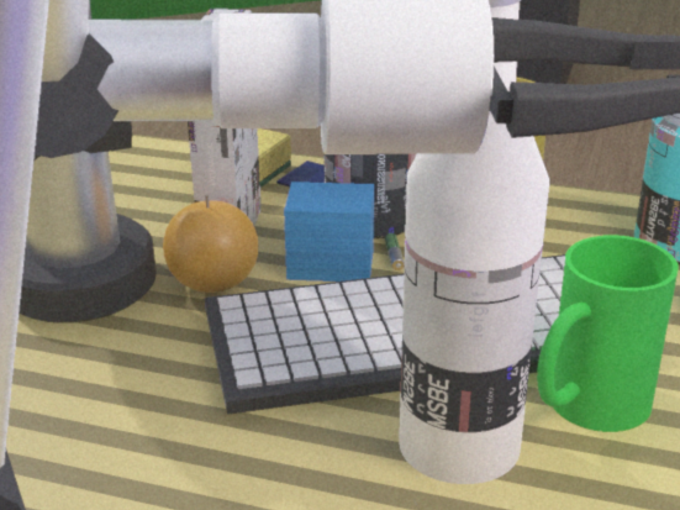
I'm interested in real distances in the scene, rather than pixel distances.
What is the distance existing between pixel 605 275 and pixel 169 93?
1.247ft

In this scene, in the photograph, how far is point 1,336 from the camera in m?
0.348

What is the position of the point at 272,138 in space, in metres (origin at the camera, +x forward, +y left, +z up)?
(1.016, 0.064, 0.108)

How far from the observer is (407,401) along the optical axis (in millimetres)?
648

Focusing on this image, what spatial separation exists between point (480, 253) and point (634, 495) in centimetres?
18.9

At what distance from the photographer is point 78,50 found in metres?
0.407

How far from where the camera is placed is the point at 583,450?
0.678 metres

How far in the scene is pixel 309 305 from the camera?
2.603 ft

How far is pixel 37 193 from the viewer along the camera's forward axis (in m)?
0.778

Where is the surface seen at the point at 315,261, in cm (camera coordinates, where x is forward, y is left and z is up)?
(84.7, 1.9, -0.5)

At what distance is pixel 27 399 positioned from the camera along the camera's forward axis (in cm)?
72.5

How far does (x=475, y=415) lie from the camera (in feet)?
2.050

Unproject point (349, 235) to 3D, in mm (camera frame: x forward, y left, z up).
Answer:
(833, -8, 15)

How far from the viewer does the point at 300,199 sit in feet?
2.765

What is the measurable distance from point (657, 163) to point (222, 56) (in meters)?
0.516
